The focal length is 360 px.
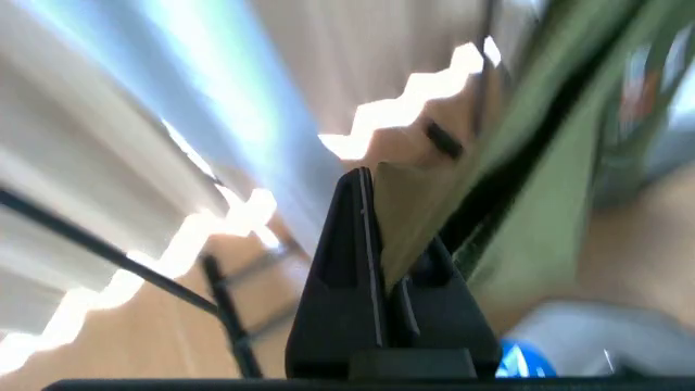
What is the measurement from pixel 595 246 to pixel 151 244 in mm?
1075

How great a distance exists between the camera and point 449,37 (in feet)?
2.922

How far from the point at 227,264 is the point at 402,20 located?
2.510ft

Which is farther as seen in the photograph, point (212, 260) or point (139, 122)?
point (212, 260)

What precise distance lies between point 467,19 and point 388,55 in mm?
232

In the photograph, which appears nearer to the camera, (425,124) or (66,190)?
(66,190)

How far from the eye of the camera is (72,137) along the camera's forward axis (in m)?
0.642

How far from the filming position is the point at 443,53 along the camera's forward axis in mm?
920

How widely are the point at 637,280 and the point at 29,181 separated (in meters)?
1.246

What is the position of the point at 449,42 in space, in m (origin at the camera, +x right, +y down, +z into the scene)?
(0.270, -0.391, 0.904)

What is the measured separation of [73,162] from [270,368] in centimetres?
59.5

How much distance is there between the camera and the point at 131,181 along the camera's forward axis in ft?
2.501

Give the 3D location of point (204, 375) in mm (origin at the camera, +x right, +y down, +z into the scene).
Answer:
(-336, 435, 850)

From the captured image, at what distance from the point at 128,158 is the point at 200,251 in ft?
1.223

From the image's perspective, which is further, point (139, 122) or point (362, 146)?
point (362, 146)

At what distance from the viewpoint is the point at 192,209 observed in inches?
34.80

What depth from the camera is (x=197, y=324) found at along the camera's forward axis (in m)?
0.912

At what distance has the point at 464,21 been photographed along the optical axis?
34.54 inches

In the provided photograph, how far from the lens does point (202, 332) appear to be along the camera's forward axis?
35.32 inches

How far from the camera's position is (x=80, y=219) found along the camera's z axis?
739mm

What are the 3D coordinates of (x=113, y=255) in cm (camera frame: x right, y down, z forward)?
(-35.9, 9.5, 55.0)
